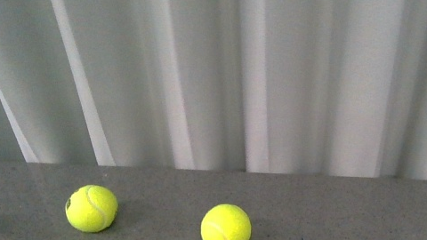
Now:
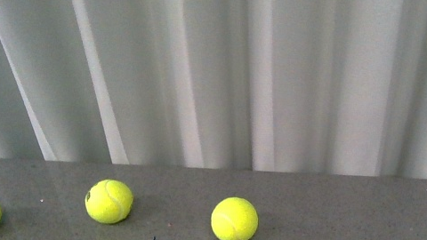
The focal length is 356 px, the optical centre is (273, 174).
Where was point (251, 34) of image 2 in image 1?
[243, 28]
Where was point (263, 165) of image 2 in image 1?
[257, 166]
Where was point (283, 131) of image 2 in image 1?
[278, 131]
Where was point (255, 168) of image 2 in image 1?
[249, 169]
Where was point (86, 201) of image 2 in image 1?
[67, 209]
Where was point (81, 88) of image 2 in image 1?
[63, 86]
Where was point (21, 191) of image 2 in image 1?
out of view
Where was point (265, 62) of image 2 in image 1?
[258, 58]
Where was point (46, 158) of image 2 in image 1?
[27, 160]
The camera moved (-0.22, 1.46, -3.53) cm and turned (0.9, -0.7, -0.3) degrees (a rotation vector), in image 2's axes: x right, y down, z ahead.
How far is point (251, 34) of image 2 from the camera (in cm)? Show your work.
Match in image 1: (243, 28)
Lens distortion: small
Corrected for the turn = (243, 28) rotated by (-0.9, 0.7, 0.3) degrees = (248, 34)
Disparity in x = 248 − 251 = -3 px, too small to triangulate
Depth ≈ 60.1 cm
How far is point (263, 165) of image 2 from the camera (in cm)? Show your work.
Match in image 1: (257, 166)
Lens distortion: small
Corrected for the turn = (257, 166) rotated by (-0.9, 0.7, 0.3) degrees = (261, 172)
Disparity in y = 172 − 165 = 7 px, too small to triangulate
Depth ≈ 72.3 cm
